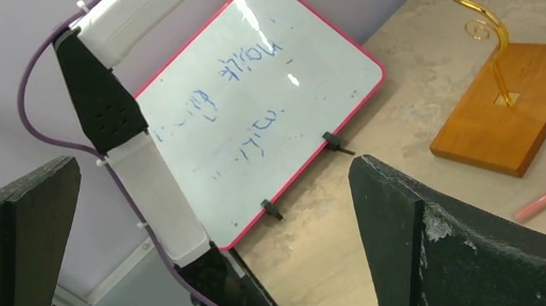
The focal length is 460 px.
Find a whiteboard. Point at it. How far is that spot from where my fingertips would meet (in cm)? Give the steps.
Where the fingertips would meet: at (213, 164), depth: about 15.0 cm
Whiteboard: at (270, 78), depth: about 79.2 cm
Forward = object depth - fingertip depth = 79.2 - 15.0 = 64.2 cm
Right of the fingertips: about 9.1 cm
Down from the fingertips: about -8.2 cm
Distance = sqrt(forward^2 + right^2 + down^2) = sqrt(64.2^2 + 9.1^2 + (-8.2)^2) = 65.4 cm
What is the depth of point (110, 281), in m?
0.912
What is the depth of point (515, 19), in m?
0.734
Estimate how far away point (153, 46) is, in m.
0.818
